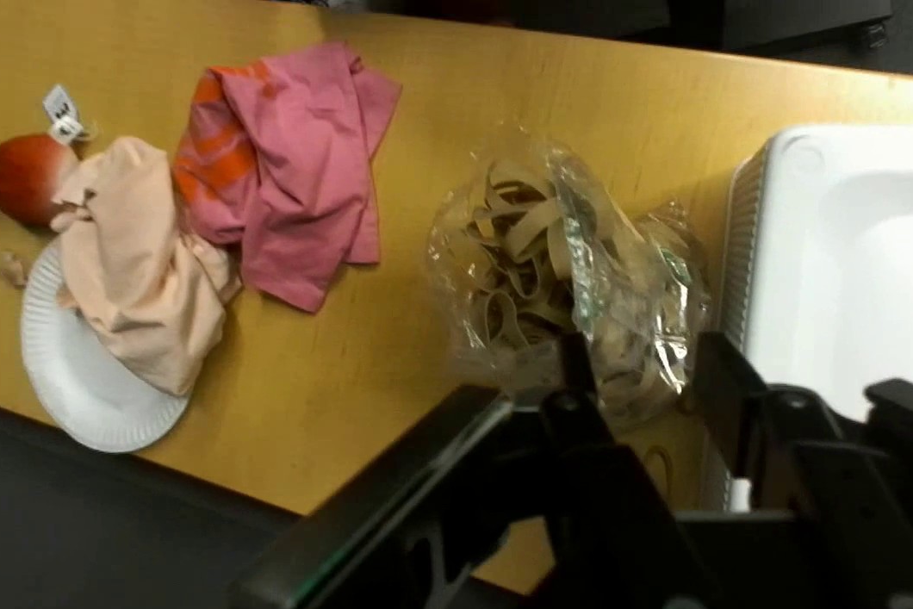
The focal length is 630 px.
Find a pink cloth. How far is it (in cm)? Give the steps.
Pixel: (314, 171)
Opposite edges: (265, 292), (296, 52)
Apparent size = √((296 - 265)² + (292 - 52)²) = 242 px
Physical size ≈ 20.9 cm
Depth = focal length · physical size / apparent size = 630 · 20.9 / 242 = 54.4 cm
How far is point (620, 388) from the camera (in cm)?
35.6
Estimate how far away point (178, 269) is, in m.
0.539
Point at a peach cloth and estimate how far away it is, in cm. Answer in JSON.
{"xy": [145, 266], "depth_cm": 52.9}
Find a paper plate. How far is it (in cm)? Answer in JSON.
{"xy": [91, 388], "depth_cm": 64.3}
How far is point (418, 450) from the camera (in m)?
0.108
